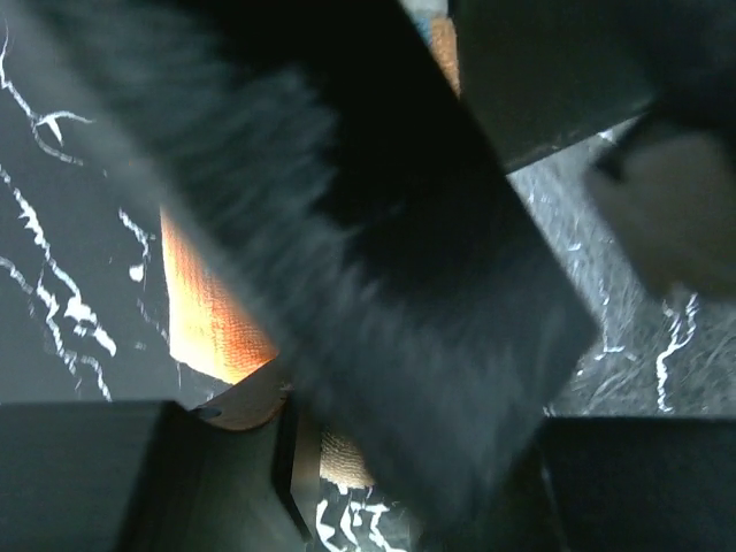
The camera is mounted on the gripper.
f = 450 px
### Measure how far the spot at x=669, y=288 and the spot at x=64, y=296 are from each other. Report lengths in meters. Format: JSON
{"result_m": 0.219}

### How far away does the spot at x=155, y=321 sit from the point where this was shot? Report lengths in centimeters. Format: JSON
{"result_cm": 17.0}

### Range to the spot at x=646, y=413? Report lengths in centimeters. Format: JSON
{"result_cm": 15.8}

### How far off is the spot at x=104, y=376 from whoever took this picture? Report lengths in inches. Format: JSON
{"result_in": 7.1}

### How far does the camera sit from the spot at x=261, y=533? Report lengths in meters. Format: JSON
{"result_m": 0.064}

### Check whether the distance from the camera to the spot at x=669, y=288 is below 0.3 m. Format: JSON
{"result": true}

